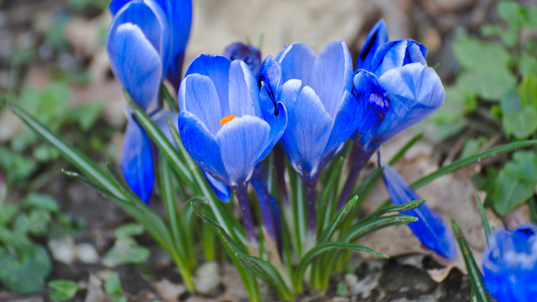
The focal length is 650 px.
How far are the blue petal at pixel (x=177, y=22) and the open crocus flower at pixel (x=228, y=123) from each other (meters)?
0.076
please estimate depth for the open crocus flower at pixel (x=228, y=123)
In meters, please.
0.237
Can you tell if the narrow grass-like leaf at pixel (x=472, y=160) is more than 0.2 meters away from the camera?
yes
If I drew a straight line from pixel (x=279, y=114) to the narrow grass-like leaf at pixel (x=472, y=160), how long would it be (meters)?
0.101
which one is more distant the blue petal at pixel (x=177, y=22) or pixel (x=19, y=237)
pixel (x=19, y=237)
What's the camera-distance offset of pixel (x=500, y=93) beyond pixel (x=292, y=185) (meters)?
0.066
